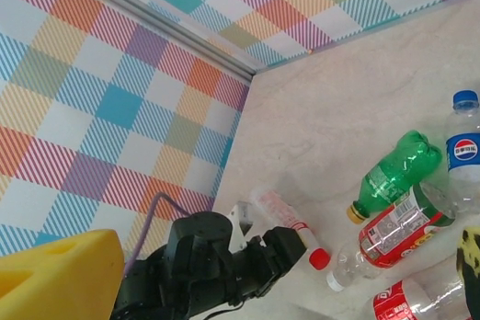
Operator: If the gripper's shell got scuffed by the green bottle at (414,159), which side, left or right in the camera's view, would the scuff least likely be on?
Robot: left
Operator: Measured horizontally, which side edge of the photo is a shorter distance from the blue-labelled bottle at (472,146): left or right?
Robot: right
Operator: After flipping this image so left swaps with right, is the green bottle at (414,159) on the left or right?
Robot: left
